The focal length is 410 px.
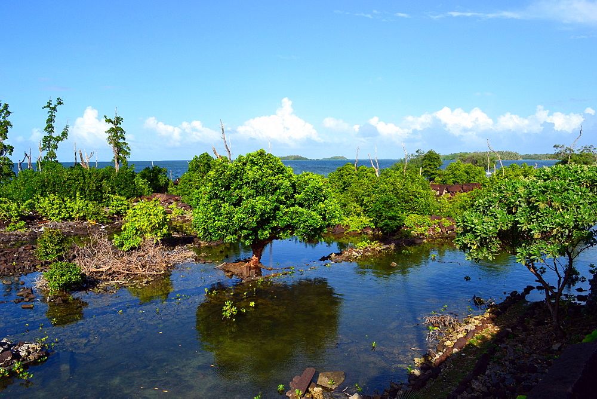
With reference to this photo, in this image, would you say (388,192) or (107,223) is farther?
(107,223)

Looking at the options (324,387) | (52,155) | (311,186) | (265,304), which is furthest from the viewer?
(52,155)

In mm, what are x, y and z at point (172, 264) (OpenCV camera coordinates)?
(-8233, 4263, 26766)

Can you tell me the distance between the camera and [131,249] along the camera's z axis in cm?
2822

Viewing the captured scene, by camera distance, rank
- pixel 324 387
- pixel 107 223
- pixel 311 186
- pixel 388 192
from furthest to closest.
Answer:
pixel 107 223, pixel 388 192, pixel 311 186, pixel 324 387

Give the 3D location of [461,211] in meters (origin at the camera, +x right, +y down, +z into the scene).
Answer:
(15.52, 1.17, 39.16)

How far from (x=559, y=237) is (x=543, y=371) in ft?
14.3

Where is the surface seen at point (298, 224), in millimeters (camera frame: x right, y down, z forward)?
(17, 1405, 23281)

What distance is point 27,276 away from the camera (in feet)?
82.5

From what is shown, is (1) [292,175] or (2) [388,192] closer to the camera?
(1) [292,175]

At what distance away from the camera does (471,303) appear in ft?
66.2

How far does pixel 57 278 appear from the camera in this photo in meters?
21.4

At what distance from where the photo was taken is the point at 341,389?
12.7 metres

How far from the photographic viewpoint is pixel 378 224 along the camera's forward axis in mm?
34688

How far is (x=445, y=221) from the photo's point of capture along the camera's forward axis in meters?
38.3

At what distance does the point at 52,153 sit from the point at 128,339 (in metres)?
59.8

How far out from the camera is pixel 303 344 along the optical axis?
15898 millimetres

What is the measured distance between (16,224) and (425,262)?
118ft

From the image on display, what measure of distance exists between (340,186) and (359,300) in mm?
29548

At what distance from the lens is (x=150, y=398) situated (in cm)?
1236

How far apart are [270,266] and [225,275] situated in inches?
141

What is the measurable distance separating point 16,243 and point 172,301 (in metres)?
20.4

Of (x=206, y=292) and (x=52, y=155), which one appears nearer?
(x=206, y=292)
